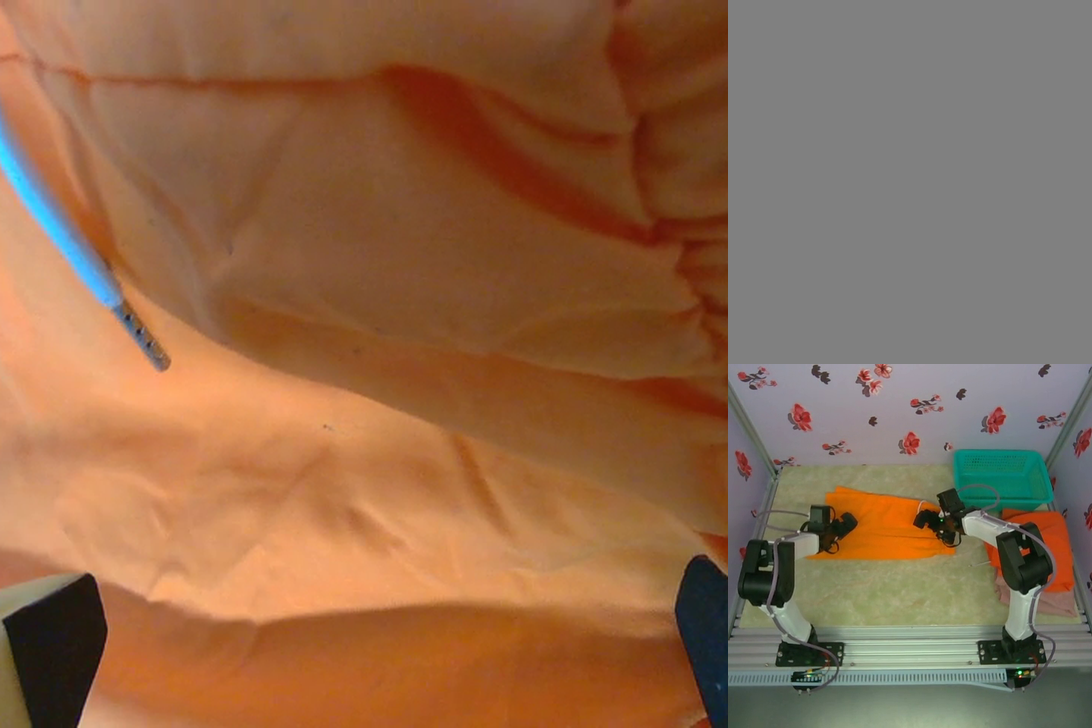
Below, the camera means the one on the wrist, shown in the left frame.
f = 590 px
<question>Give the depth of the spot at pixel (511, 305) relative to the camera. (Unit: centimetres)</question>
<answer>8</answer>
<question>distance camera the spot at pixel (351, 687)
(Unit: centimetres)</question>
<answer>14</answer>
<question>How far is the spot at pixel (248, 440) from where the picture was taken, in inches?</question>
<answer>5</answer>
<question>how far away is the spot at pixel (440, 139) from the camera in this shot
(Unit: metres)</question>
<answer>0.08</answer>
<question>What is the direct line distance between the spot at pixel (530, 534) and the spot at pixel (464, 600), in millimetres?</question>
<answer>23</answer>
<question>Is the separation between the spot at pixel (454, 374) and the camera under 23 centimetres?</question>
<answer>Yes</answer>
